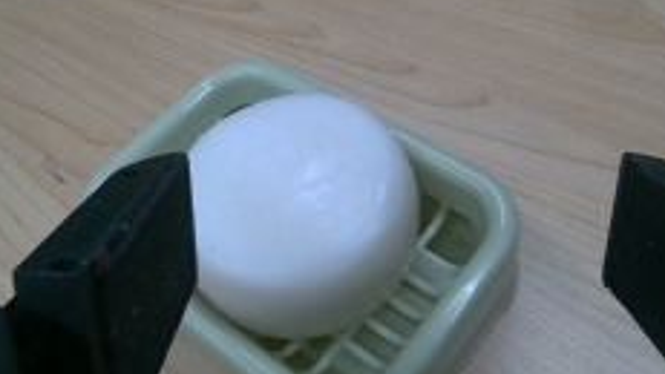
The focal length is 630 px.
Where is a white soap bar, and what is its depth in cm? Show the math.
Pixel: (303, 179)
Edges: (297, 95), (315, 336)
Span in pixels = √((315 - 297)² + (336 - 95)²) = 242 px
Physical span ≈ 6.6 cm
Depth = focal length · physical span / span in pixels = 630 · 6.6 / 242 = 17.2 cm
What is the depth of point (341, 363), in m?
0.161
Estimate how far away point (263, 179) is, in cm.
16.3
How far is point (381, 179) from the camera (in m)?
0.159
